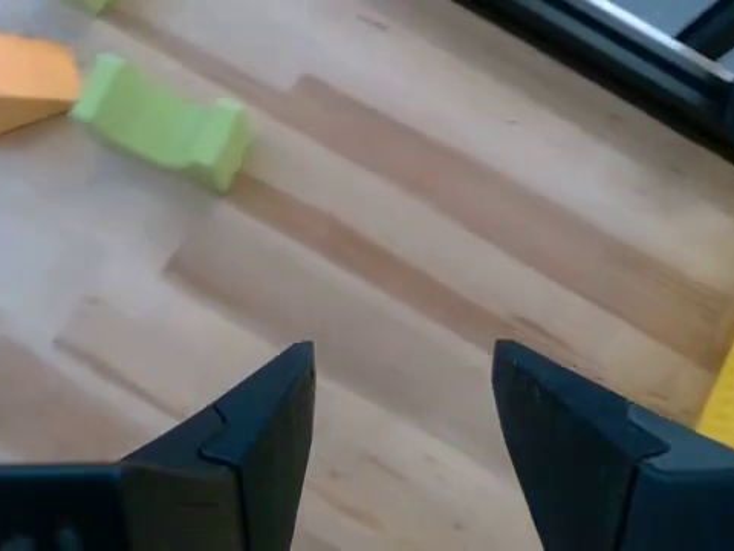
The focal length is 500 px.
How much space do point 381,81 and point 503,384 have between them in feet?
0.60

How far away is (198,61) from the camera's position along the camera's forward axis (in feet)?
0.75

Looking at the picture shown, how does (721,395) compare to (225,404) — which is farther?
(721,395)

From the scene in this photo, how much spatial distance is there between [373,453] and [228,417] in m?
0.16

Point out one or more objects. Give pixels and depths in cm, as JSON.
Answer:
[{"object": "orange block", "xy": [9, 84], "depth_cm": 19.5}, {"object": "green block", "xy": [162, 124], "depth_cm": 21.1}]

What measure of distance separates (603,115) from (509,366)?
0.20 metres

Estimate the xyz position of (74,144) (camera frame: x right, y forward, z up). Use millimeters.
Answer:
(-132, 219, 59)

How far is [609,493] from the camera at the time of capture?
64 millimetres

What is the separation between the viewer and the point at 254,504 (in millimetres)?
65

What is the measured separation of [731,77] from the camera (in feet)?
0.75

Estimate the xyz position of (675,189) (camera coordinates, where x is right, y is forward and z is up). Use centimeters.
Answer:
(15.0, 24.1, 4.2)

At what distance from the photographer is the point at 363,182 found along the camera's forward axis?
23.1 cm

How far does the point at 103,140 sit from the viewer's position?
22.1 cm

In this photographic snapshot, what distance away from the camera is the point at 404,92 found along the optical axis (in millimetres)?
239

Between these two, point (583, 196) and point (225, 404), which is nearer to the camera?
point (225, 404)

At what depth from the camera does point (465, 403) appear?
22.1cm

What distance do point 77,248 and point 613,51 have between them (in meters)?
0.26

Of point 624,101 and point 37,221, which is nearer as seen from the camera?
point 37,221
